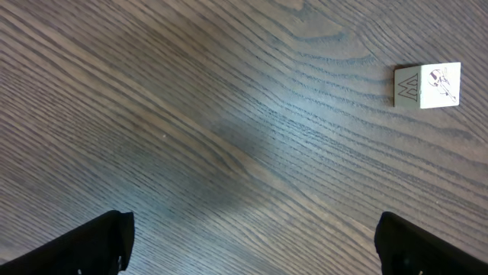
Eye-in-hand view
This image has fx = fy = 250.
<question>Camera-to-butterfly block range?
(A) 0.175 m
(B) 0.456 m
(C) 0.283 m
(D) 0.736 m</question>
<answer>(A) 0.175 m</answer>
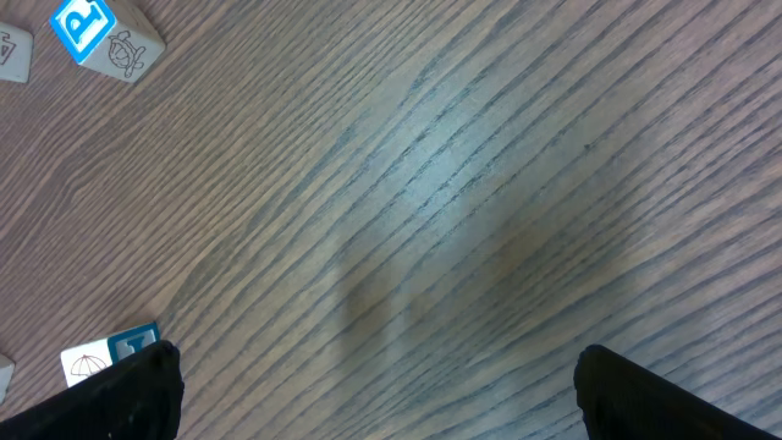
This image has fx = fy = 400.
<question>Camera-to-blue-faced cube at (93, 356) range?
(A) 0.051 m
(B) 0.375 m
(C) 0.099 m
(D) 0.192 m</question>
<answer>(D) 0.192 m</answer>
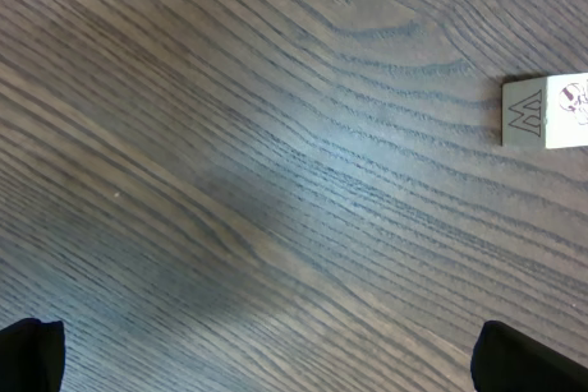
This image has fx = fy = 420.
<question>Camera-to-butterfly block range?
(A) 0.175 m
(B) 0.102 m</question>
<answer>(A) 0.175 m</answer>
